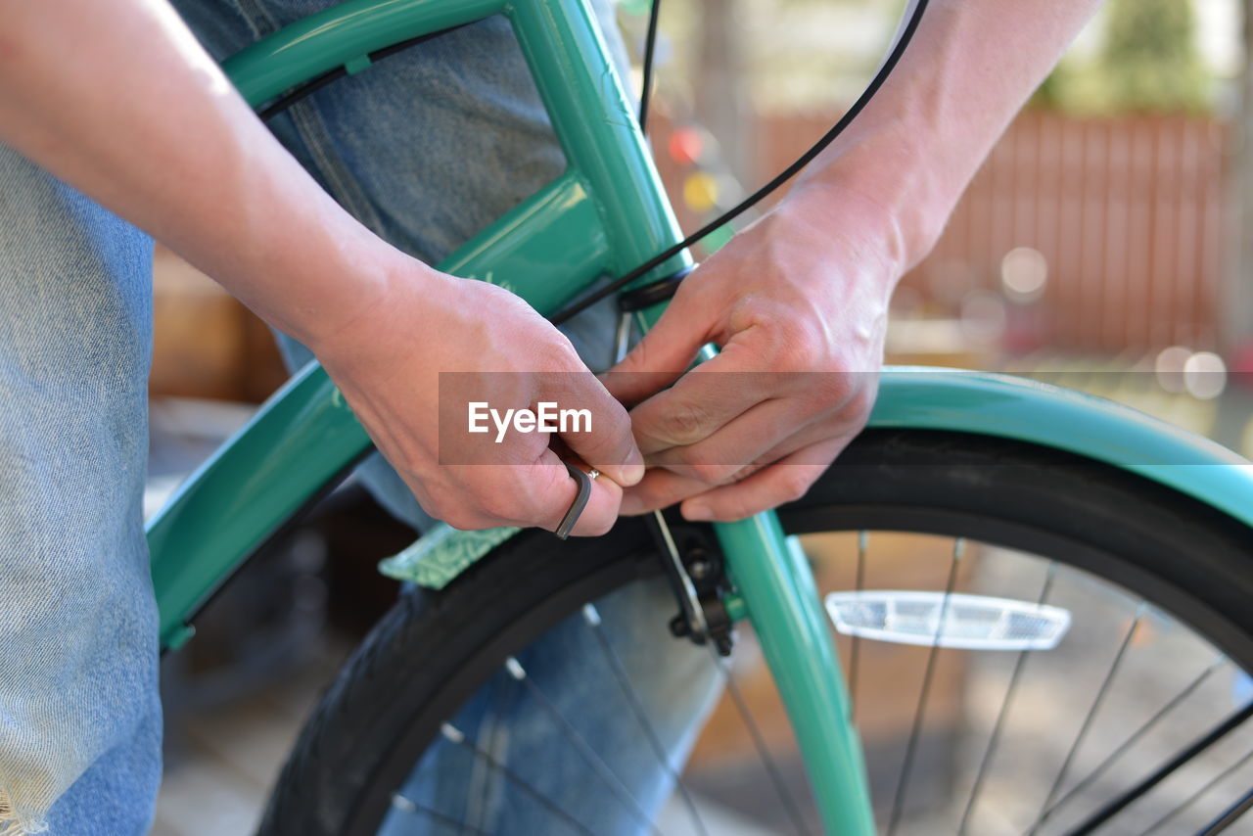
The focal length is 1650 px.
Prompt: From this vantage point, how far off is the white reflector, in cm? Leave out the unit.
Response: 64

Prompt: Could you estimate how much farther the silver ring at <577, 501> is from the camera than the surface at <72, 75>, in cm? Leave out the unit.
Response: 8

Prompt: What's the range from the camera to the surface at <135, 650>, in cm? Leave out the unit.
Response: 53

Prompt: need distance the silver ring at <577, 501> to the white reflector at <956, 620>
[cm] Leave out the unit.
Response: 21

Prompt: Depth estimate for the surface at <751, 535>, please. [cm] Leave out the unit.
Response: 56

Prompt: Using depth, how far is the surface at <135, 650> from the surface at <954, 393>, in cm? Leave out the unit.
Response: 29

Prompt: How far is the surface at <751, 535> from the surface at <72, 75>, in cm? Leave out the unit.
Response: 26

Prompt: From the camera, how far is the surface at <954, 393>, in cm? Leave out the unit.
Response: 56

